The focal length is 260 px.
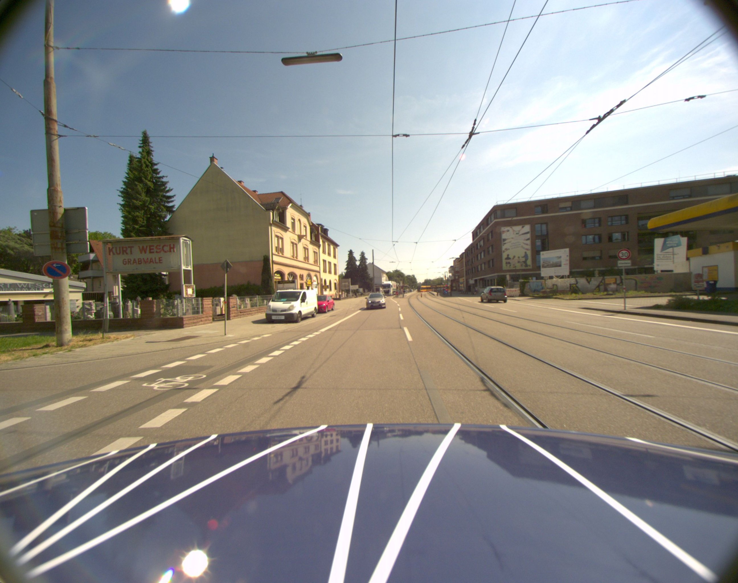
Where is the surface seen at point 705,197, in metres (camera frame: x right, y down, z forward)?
(53.87, -15.60, 41.69)

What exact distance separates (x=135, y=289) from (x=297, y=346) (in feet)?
90.3

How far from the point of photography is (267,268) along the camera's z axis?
2589 centimetres

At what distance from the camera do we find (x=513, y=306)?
20.0 metres

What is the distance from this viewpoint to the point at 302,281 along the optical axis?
35337 millimetres

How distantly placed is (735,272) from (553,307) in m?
12.9

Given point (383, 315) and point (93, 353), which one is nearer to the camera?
point (93, 353)

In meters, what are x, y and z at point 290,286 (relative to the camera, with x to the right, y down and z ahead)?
(-8.50, -0.86, 27.53)

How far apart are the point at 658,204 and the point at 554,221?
15151 mm

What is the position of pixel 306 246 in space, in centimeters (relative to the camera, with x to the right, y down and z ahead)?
(-919, -686, 3708)

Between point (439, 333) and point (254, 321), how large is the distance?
11.5 meters

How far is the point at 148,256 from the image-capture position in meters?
12.7

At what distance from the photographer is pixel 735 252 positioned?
18142 mm

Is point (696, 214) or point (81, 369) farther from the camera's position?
point (696, 214)

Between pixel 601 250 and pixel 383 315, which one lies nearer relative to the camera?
pixel 383 315

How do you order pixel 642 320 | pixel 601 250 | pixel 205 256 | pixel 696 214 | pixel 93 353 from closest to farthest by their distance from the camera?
pixel 93 353 < pixel 642 320 < pixel 696 214 < pixel 205 256 < pixel 601 250

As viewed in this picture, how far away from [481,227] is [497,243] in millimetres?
16181

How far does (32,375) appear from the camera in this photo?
5983 mm

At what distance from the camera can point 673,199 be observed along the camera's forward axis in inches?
1689

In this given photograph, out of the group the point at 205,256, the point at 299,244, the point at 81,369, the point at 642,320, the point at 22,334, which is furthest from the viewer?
the point at 299,244

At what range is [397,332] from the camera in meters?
10.0

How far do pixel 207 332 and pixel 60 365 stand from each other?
17.2 feet

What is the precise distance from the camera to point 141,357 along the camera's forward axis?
7.36 metres
